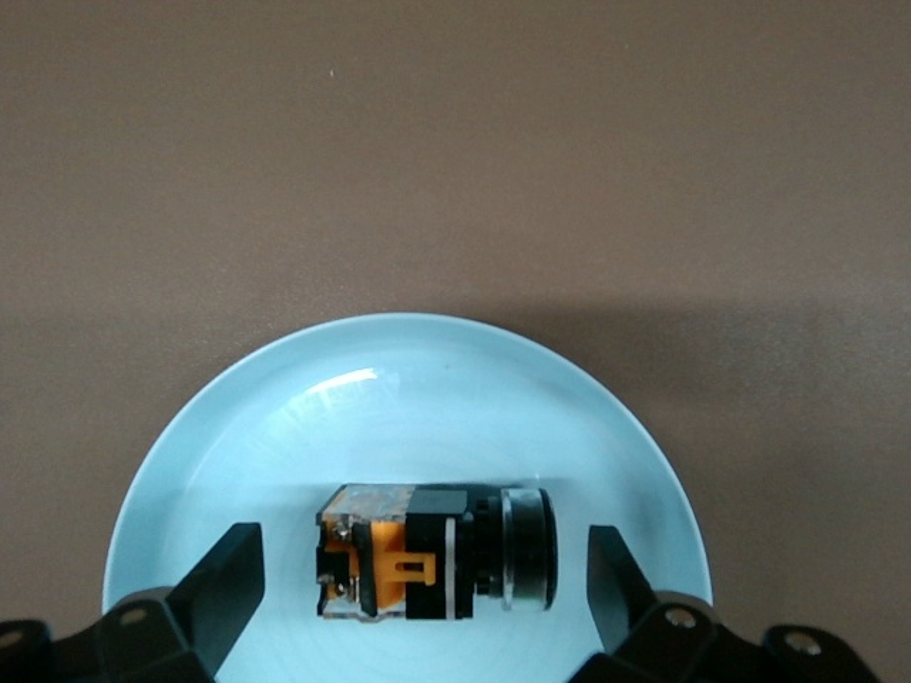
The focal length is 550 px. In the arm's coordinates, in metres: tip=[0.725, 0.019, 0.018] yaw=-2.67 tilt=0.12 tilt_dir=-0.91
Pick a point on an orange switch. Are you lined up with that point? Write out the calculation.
Orange switch: at (426, 555)
Where the gripper would land: (425, 556)
Gap right in the image ≈ 0.001 m
Gap up in the image ≈ 0.005 m
Image right, in the arm's axes = (cos(yaw), sin(yaw)) = (cos(-2.67), sin(-2.67)) = (-0.891, -0.454)
Image up, in the arm's axes = (-sin(yaw), cos(yaw)) = (0.454, -0.891)
Move = gap right * image right + gap up * image up = 0.001 * (-0.891, -0.454) + 0.005 * (0.454, -0.891) = (0.001, -0.005) m
Target = tip + move = (0.725, 0.019) + (0.001, -0.005) = (0.726, 0.014) m
Distance to move = sqrt(0.001^2 + (-0.005)^2) = 0.005 m
Lined up (within 0.02 m)? 0.005 < 0.02, so yes
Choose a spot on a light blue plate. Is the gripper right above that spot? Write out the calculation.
Light blue plate: at (397, 384)
Where the gripper would land: (425, 556)
Gap right in the image ≈ -0.009 m
Gap up in the image ≈ 0.051 m
Image right, in the arm's axes = (cos(yaw), sin(yaw)) = (cos(-2.67), sin(-2.67)) = (-0.891, -0.454)
Image up, in the arm's axes = (-sin(yaw), cos(yaw)) = (0.454, -0.891)
Move = gap right * image right + gap up * image up = -0.009 * (-0.891, -0.454) + 0.051 * (0.454, -0.891) = (0.031, -0.041) m
Target = tip + move = (0.725, 0.019) + (0.031, -0.041) = (0.756, -0.022) m
Distance to move = sqrt(0.031^2 + (-0.041)^2) = 0.051 m
Lined up (within 0.02 m)? 0.051 >= 0.02, so no
